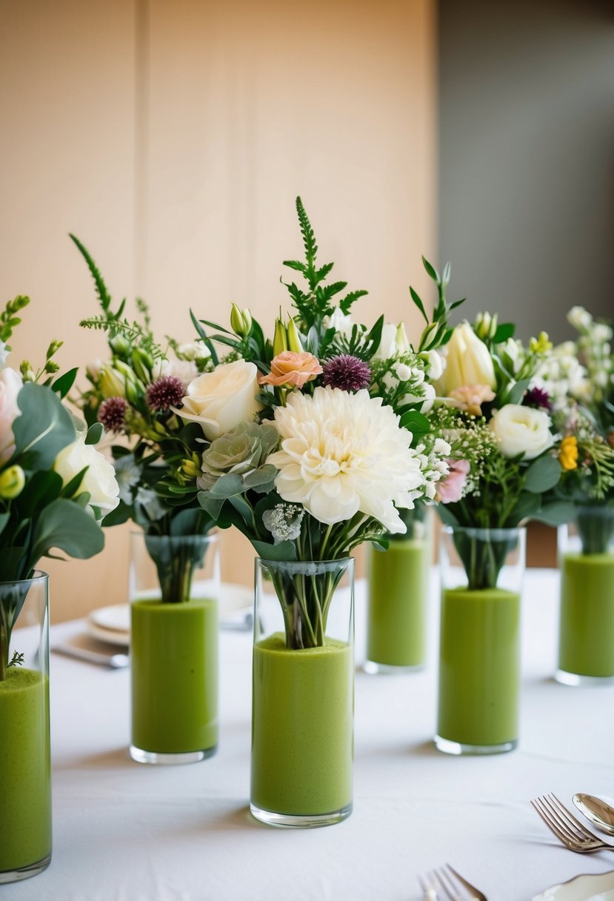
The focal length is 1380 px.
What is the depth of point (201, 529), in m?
1.21
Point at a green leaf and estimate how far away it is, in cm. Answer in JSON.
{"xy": [41, 427], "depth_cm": 91.6}
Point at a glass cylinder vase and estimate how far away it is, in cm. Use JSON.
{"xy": [303, 693], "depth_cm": 105.3}
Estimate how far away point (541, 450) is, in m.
1.22
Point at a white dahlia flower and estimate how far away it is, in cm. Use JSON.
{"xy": [345, 458], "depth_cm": 98.9}
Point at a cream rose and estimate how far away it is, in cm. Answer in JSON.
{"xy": [222, 399], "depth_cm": 102.2}
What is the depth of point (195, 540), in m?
1.20
